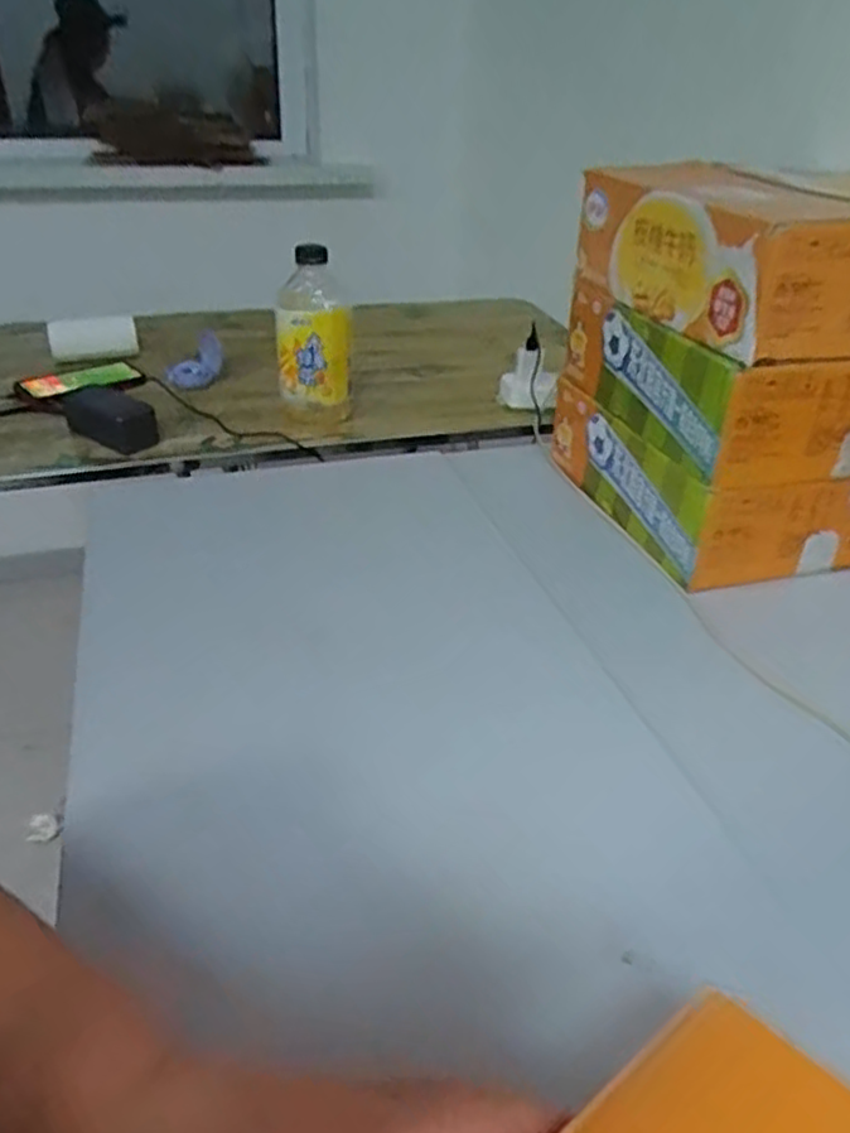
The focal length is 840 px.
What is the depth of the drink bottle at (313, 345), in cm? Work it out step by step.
Opposite edges: (313, 243), (312, 423)
Physical size ≈ 23.1 cm
Size in the image = √((313 − 312)² + (423 − 243)²) = 180 px
Depth = focal length × physical size ÷ size in the image = 840 × 23.1 ÷ 180 = 107.8 cm
